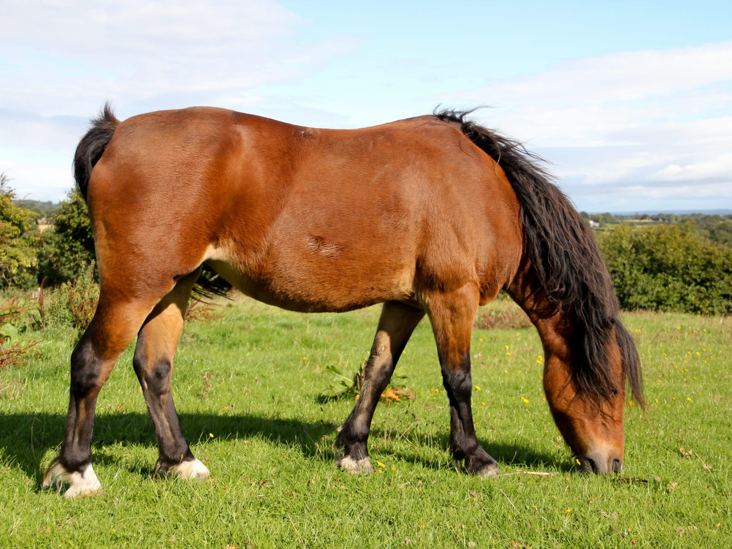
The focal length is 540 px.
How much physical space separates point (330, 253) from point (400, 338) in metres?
1.18

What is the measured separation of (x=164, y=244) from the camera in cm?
335

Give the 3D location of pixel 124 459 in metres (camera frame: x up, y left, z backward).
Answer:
(-1.39, 1.82, -4.08)

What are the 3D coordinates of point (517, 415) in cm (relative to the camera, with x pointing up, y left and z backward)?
(-150, -161, -572)

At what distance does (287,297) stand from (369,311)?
41.2ft

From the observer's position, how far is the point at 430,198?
3862 mm

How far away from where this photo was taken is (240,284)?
374cm

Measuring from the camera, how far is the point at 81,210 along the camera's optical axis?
29257 millimetres

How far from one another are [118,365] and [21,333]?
2.32 m

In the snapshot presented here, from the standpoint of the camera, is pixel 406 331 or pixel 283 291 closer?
pixel 283 291

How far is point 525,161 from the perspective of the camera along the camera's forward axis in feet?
14.1

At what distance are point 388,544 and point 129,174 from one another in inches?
105

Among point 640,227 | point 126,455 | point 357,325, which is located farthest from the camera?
point 640,227

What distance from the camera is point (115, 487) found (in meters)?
3.59

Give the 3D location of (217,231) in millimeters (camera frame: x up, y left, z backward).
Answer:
(283, 975, -3535)

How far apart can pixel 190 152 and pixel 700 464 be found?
14.9ft

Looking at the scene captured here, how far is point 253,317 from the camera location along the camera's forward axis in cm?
1181

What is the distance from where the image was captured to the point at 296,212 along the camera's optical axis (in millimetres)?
3564

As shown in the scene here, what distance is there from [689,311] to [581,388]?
27.3m

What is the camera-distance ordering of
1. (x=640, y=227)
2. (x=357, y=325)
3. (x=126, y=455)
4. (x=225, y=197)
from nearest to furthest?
(x=225, y=197) < (x=126, y=455) < (x=357, y=325) < (x=640, y=227)

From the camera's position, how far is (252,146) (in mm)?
3599

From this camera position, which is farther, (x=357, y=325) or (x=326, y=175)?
(x=357, y=325)

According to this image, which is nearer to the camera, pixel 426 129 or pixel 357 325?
pixel 426 129
